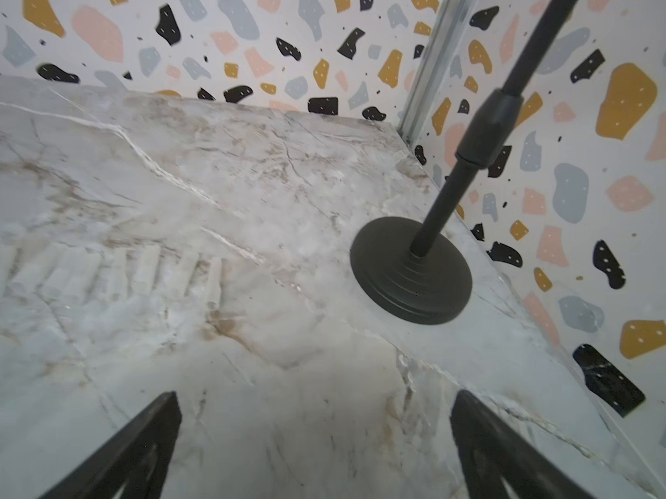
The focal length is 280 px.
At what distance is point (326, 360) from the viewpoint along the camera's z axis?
0.20 m

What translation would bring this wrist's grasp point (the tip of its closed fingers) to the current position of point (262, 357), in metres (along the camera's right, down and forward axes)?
(-0.043, 0.018, 0.092)

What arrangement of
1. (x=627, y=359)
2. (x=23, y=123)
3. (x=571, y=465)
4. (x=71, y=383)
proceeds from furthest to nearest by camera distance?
(x=23, y=123)
(x=627, y=359)
(x=571, y=465)
(x=71, y=383)

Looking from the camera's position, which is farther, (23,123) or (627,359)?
(23,123)

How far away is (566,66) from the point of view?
31.8 cm

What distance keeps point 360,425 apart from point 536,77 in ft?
1.34

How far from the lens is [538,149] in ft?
1.14

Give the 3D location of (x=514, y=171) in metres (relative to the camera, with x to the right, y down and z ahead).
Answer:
(0.232, -0.094, 0.374)

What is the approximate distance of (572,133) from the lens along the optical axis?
1.025 ft

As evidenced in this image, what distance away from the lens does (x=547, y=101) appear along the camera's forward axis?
33.7 cm

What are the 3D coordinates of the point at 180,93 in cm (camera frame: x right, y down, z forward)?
(-24.6, -23.5, 43.5)

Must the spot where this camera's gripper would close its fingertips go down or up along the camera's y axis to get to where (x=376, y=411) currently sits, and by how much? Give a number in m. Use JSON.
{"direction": "down", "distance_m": 0.047}

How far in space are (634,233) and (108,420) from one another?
424mm

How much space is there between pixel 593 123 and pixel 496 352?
24.2cm

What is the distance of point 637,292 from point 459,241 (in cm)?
14.9

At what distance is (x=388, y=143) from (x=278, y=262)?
308 mm

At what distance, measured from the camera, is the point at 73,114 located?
0.32 m

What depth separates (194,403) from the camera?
16.0 centimetres

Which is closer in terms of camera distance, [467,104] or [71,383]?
[71,383]

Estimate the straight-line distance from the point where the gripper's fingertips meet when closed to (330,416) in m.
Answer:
0.09

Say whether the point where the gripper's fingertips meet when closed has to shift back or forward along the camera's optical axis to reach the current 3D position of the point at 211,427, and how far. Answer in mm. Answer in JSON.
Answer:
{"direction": "forward", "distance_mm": 60}

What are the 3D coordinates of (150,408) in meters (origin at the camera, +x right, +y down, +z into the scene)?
(-0.054, 0.044, 0.080)

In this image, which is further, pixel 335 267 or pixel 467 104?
pixel 467 104

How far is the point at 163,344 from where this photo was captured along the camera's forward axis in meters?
0.18

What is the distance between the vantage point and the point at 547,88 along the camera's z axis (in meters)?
0.34

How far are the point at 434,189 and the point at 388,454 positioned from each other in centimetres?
31.3

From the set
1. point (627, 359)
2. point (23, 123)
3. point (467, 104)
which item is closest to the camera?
point (627, 359)
